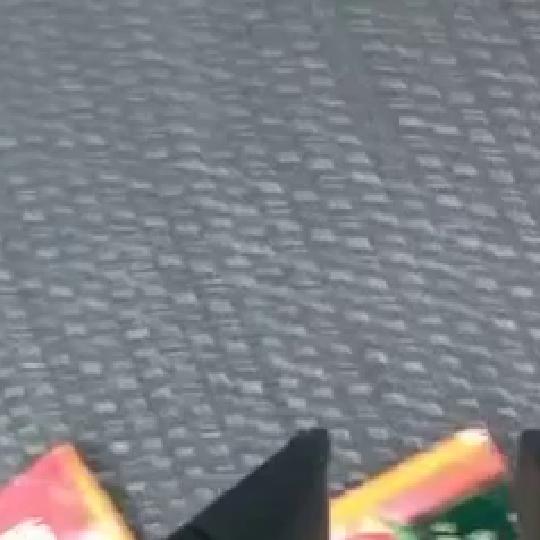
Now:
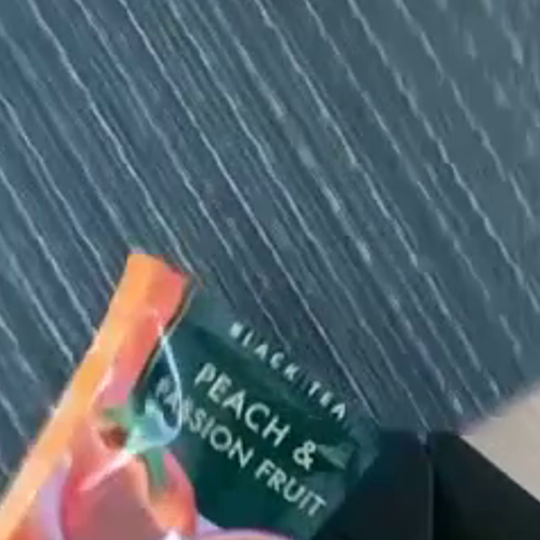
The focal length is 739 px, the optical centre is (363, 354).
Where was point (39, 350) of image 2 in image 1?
hidden
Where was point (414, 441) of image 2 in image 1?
on the gripper
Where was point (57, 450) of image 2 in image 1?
hidden
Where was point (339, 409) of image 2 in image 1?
out of view
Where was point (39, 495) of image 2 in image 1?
out of view
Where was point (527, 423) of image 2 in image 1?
out of view
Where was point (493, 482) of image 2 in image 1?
on the gripper
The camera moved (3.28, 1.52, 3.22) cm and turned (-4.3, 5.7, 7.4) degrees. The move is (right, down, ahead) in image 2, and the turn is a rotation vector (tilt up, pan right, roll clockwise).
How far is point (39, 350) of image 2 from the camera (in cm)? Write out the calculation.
In image 1: hidden, so can't triangulate
Depth ≈ 13.5 cm
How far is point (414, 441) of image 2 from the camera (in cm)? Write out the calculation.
In image 1: it moves with the camera, so can't triangulate
Depth ≈ 10.2 cm
